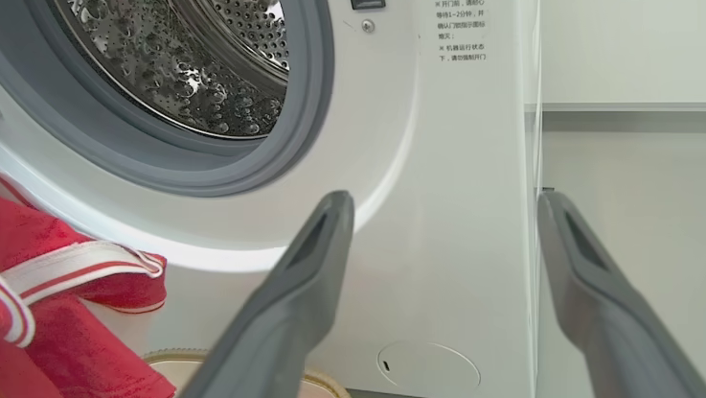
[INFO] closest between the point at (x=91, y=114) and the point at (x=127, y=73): the point at (x=91, y=114)
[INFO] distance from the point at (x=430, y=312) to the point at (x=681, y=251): 43 cm
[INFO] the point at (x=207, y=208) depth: 43 cm
